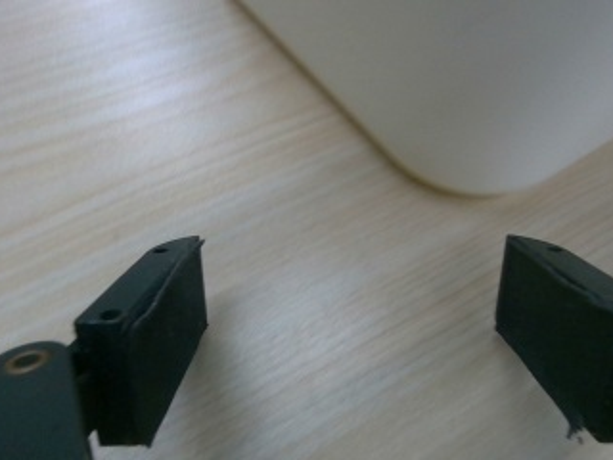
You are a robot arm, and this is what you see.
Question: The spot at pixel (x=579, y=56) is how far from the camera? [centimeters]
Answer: 16.5 centimeters

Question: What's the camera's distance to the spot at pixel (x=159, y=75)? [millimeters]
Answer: 161 millimeters

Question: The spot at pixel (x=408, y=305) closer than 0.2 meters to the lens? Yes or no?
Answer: Yes

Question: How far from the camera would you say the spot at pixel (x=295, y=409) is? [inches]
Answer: 3.9 inches

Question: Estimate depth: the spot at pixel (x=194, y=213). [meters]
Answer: 0.128 meters

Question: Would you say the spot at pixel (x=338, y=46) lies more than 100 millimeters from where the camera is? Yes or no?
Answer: Yes

